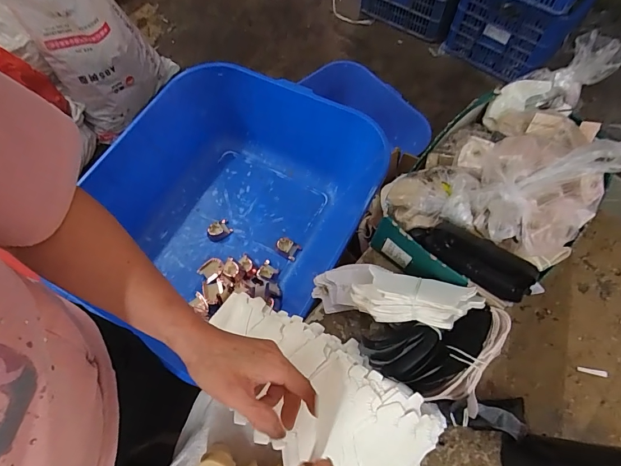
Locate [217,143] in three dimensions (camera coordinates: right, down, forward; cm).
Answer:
(-23.1, -22.0, 90.4)

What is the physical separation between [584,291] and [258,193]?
63.9cm

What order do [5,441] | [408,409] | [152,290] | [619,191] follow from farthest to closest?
[619,191] → [408,409] → [152,290] → [5,441]

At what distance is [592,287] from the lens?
1.729ft

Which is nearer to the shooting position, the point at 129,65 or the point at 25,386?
the point at 25,386

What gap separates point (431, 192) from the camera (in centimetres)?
43.8

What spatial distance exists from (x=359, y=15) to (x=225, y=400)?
199.4 cm

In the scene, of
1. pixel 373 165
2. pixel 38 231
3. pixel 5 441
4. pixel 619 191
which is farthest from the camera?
pixel 619 191

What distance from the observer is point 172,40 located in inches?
68.91

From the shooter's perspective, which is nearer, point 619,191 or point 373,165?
point 373,165

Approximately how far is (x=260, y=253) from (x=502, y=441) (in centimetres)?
53.8

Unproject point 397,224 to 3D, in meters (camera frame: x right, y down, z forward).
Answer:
(0.104, -0.009, 0.456)

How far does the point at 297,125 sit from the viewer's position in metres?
0.848

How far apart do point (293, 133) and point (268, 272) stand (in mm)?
332

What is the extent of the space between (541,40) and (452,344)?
5.457 ft

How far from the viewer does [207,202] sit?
2.828ft

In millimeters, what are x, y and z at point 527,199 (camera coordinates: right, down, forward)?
(239, -36, 424)

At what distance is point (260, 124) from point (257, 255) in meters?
0.317

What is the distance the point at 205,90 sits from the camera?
85.2 cm

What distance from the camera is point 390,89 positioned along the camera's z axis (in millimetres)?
1389

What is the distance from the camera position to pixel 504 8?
1.573m

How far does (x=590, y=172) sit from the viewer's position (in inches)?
16.20

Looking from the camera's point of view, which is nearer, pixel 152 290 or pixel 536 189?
pixel 152 290
